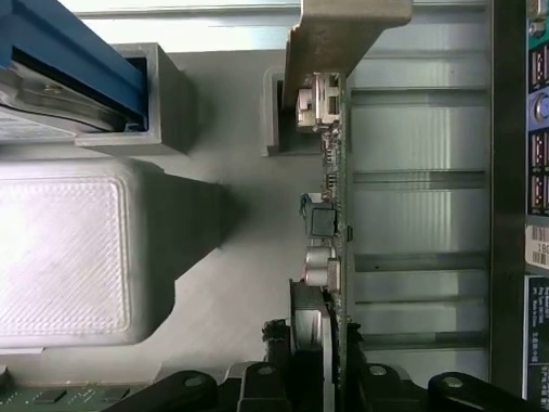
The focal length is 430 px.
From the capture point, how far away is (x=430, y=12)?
20.0 centimetres

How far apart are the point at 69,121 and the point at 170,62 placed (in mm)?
51

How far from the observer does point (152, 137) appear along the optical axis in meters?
0.162

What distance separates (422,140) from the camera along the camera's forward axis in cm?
20.3

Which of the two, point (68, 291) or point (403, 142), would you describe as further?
point (403, 142)

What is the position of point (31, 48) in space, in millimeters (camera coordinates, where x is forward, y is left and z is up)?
(93, 52, 34)

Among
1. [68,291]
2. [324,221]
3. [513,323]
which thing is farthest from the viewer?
[513,323]

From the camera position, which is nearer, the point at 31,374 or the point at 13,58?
the point at 13,58

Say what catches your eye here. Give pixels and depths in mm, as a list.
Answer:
- gpu (321,221): 142 mm

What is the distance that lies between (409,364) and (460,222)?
0.074 metres

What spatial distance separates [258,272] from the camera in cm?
20.3

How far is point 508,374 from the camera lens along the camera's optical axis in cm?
19.1

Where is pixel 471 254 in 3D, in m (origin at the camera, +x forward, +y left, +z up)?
(0.204, -0.096, -0.023)

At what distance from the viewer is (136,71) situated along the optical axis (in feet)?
0.521

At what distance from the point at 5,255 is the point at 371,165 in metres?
0.169

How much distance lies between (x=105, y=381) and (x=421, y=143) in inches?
7.50

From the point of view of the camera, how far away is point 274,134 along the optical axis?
16.2 cm

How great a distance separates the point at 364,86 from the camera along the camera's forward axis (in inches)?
8.00
